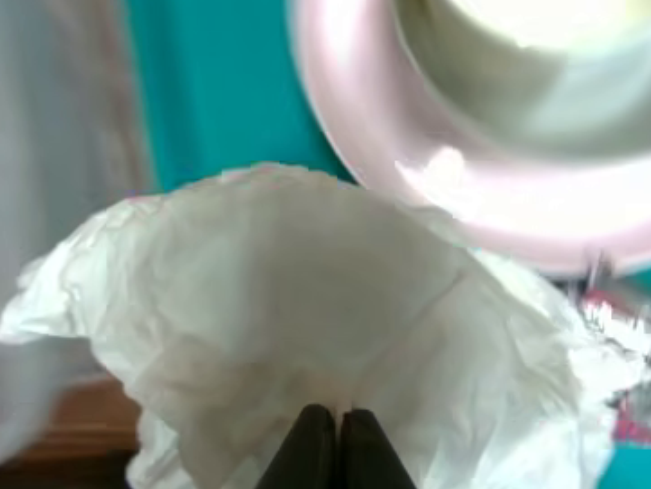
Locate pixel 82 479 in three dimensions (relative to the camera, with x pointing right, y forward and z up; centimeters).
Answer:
(-10.1, 24.8, -9.8)

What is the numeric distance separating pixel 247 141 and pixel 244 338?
0.128 meters

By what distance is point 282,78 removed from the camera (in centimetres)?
22.7

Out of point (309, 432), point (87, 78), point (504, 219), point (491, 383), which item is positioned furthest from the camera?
point (87, 78)

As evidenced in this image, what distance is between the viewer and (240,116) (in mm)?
230

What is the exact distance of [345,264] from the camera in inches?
4.68

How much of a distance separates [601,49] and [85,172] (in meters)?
0.193

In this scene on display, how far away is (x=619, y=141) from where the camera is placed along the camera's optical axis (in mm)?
209

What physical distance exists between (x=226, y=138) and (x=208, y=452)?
0.145m

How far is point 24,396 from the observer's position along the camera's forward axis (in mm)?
248

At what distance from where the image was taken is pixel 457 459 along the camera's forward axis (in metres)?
0.103

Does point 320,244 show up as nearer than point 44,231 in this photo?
Yes

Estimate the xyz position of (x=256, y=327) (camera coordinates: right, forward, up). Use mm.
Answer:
(-14, 118, -16)

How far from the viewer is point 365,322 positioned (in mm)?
115

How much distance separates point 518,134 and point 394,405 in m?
0.139

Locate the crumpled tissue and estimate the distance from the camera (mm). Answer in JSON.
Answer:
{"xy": [300, 307], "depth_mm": 118}

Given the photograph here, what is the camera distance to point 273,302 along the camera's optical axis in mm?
119
